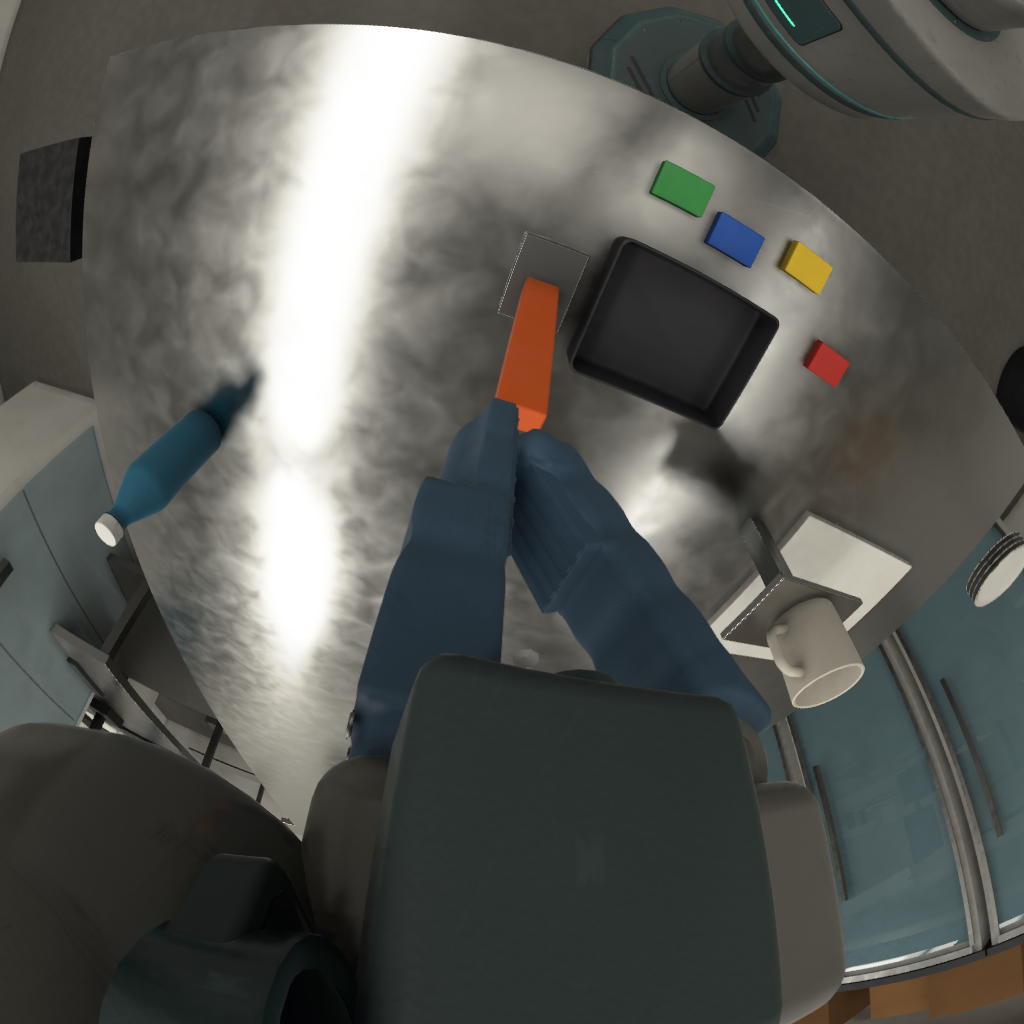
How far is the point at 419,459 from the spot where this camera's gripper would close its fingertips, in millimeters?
391

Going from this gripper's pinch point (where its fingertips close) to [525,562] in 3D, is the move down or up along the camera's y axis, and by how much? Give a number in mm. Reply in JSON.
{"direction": "down", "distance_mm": 37}

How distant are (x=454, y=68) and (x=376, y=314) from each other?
0.881 ft

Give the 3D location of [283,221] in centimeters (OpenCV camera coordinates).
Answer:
(-23.5, -29.9, 33.9)

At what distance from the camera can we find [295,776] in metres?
1.60

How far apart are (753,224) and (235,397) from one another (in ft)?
2.05

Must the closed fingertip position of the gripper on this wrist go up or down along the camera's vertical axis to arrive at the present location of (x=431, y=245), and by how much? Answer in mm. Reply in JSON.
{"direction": "up", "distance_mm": 234}

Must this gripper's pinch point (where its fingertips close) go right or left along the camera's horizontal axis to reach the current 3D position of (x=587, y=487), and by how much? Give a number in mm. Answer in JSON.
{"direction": "right", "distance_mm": 22}

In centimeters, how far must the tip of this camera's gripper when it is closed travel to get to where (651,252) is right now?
33.3

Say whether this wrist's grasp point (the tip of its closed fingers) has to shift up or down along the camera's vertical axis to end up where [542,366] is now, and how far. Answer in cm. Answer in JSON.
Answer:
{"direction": "up", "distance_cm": 7.0}

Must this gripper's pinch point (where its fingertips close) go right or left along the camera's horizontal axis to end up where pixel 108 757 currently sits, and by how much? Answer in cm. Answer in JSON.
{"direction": "left", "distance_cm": 3.9}

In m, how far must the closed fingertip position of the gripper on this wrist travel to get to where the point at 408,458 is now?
0.40

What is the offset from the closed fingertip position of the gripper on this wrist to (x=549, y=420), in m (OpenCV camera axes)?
(0.044, -0.080, 0.335)

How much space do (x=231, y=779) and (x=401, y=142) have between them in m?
6.40

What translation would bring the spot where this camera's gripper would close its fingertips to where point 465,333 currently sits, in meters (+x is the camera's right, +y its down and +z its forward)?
(-0.046, -0.160, 0.274)

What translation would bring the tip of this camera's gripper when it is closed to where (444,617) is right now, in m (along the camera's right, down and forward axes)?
(-0.009, 0.039, -0.082)

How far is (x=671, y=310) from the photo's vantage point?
0.39 m

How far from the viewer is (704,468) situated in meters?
0.51

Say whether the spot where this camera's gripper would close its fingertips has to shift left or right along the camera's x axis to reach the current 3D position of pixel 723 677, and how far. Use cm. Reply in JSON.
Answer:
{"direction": "right", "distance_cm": 4.5}

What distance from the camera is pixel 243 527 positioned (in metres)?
0.61
